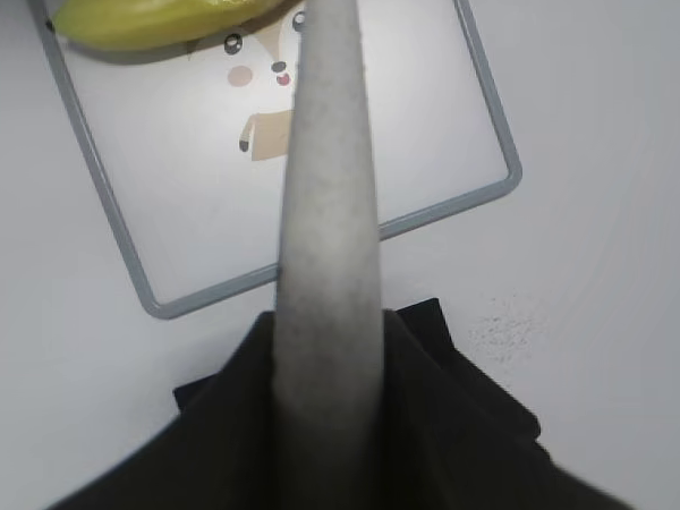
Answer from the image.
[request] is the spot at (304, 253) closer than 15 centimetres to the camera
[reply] yes
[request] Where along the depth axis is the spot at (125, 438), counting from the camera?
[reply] about 31.2 centimetres
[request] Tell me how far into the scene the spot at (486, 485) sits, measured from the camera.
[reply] about 6.3 centimetres
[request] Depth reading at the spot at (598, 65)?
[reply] about 30.7 centimetres
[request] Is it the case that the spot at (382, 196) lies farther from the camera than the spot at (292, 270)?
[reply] yes
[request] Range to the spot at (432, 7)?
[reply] about 29.7 centimetres
